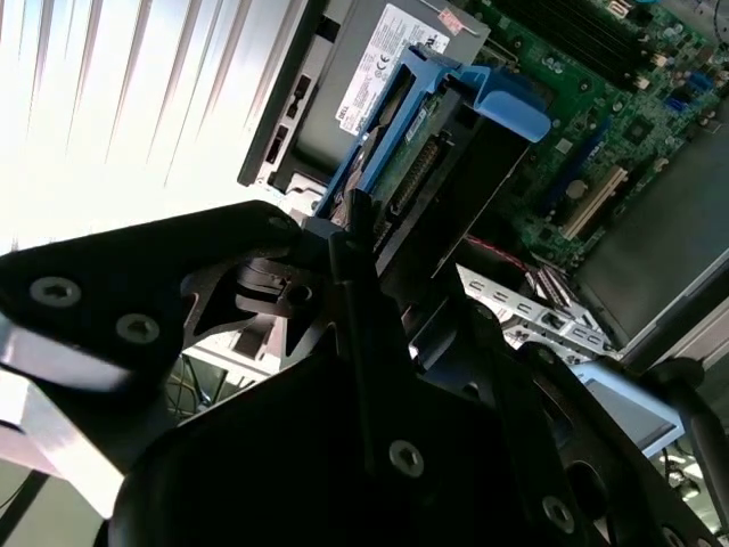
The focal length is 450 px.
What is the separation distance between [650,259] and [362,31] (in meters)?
0.33

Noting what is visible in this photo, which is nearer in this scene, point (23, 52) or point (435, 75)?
point (435, 75)

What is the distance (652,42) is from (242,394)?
47.0 cm

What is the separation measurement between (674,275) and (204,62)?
0.47 metres

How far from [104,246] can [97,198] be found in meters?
0.49

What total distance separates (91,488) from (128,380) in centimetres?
1.7

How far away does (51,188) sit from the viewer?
48.8 centimetres

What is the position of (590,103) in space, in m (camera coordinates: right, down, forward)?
(0.211, -0.156, 0.414)

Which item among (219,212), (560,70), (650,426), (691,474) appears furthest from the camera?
(691,474)

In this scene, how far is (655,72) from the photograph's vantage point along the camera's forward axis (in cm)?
39.9

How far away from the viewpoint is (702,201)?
38.9 cm

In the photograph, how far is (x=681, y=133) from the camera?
1.389 feet

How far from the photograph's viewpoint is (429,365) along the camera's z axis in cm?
12.5

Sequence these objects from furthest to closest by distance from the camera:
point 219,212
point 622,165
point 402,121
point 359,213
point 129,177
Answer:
point 129,177 → point 622,165 → point 402,121 → point 359,213 → point 219,212

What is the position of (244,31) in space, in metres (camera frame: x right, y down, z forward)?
(-0.108, -0.218, 0.407)

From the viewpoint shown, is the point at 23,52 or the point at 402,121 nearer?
the point at 402,121

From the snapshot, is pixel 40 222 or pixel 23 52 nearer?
pixel 23 52

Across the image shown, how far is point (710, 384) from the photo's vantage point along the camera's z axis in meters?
0.63

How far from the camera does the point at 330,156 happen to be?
0.30 meters

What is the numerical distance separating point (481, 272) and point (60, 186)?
453 millimetres

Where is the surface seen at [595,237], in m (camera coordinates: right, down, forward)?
(0.249, -0.036, 0.481)

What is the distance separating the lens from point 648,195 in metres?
0.45

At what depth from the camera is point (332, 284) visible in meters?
0.11
